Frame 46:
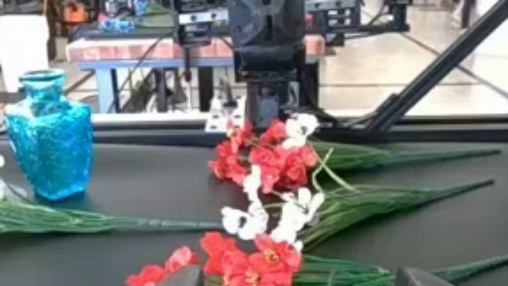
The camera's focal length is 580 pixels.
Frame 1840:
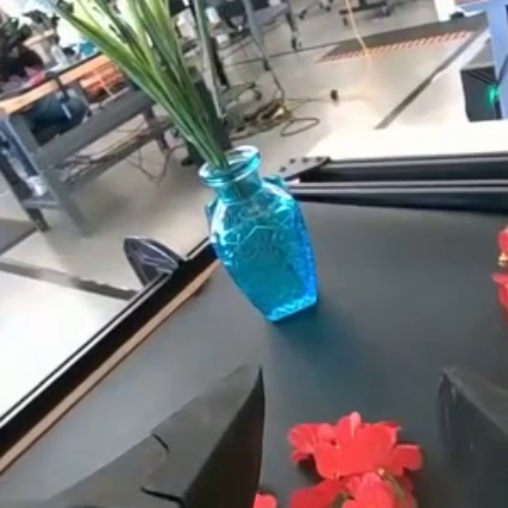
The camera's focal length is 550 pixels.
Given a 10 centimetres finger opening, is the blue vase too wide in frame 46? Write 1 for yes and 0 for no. 0
